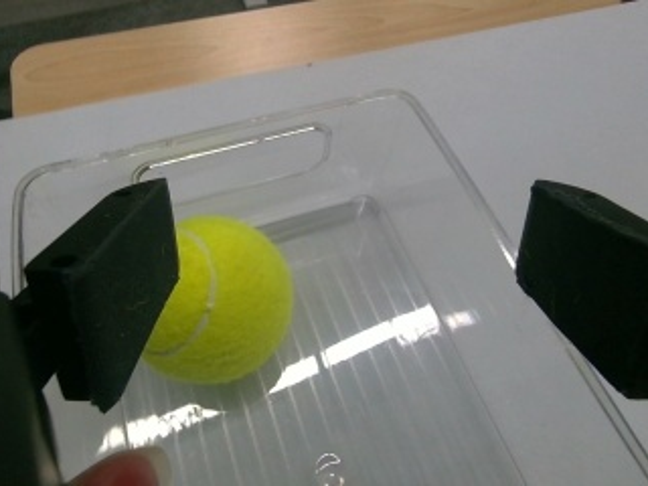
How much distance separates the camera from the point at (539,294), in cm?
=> 9.4
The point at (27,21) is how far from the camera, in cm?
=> 130.5
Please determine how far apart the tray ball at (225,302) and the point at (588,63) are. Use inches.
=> 13.0
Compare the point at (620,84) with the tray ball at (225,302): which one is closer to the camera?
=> tray ball at (225,302)
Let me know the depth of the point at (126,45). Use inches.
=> 13.3
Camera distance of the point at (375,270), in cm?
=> 22.8
